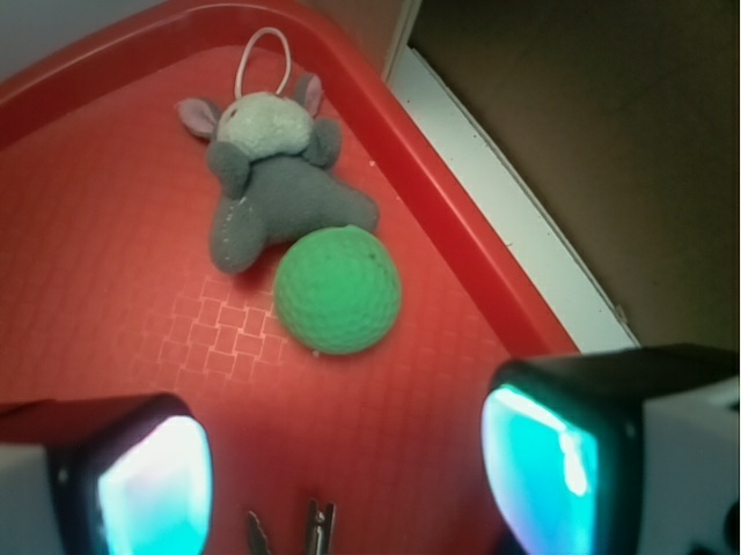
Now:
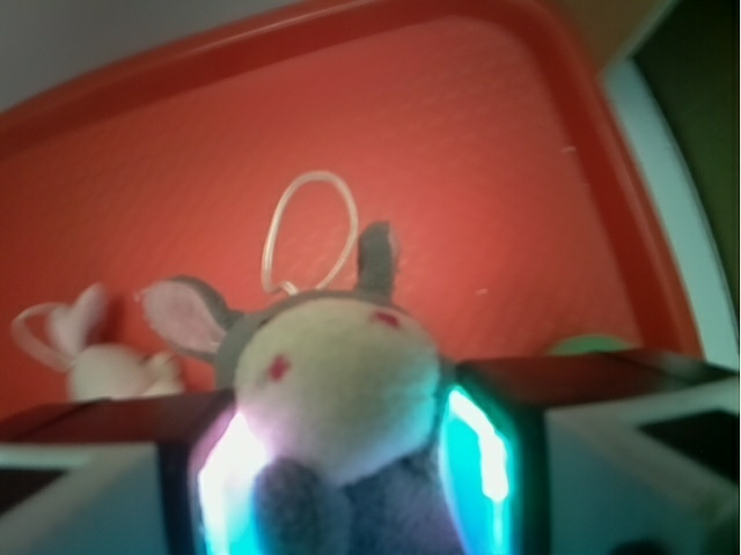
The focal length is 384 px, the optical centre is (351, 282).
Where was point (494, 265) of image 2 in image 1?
hidden
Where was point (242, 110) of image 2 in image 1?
out of view
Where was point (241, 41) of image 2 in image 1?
out of view
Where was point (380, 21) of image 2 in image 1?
[121, 49]
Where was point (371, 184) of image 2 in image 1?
[150, 243]
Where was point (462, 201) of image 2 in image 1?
hidden
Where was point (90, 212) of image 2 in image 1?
out of view
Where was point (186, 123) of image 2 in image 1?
out of view
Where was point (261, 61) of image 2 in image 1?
out of view
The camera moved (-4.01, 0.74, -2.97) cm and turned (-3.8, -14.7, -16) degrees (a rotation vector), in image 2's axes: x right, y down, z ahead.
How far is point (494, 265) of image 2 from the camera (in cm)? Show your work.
In image 1: hidden, so can't triangulate
Depth ≈ 17.7 cm
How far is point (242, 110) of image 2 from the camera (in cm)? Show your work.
In image 1: out of view, so can't triangulate
Depth ≈ 19.6 cm
